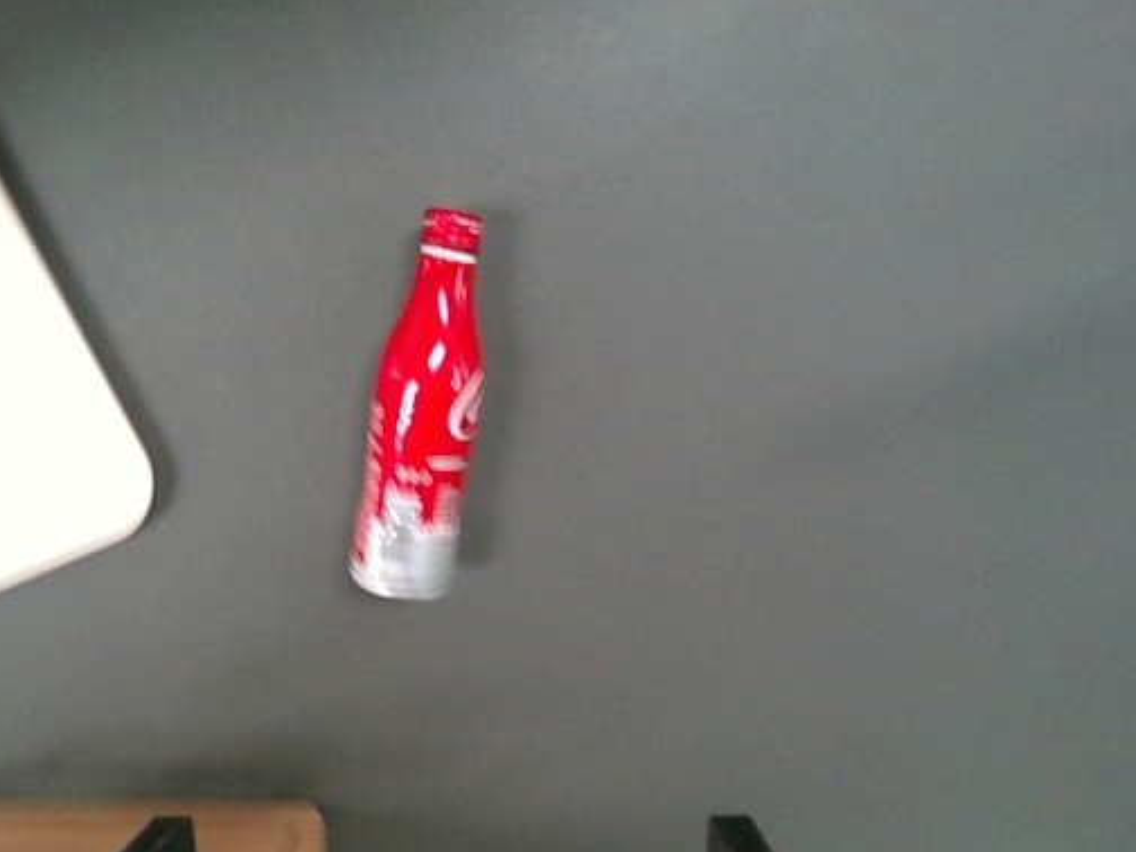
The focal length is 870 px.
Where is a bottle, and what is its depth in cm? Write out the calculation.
Pixel: (429, 377)
Edges: (395, 595), (457, 210)
Size in pixels = √((457 − 395)² + (595 − 210)²) = 390 px
True size ≈ 18.9 cm
Distance from the camera = focal length × true size ÷ size in pixels = 870 × 18.9 ÷ 390 = 42.2 cm
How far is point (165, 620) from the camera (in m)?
0.479
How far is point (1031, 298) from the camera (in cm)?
44.9
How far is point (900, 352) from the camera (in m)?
0.454
